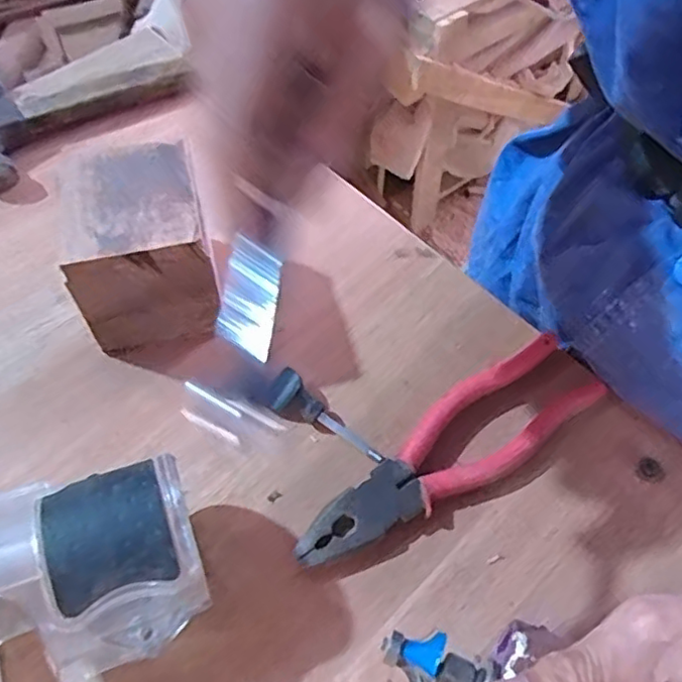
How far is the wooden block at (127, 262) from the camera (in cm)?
35.3
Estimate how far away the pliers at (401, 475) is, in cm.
33.4
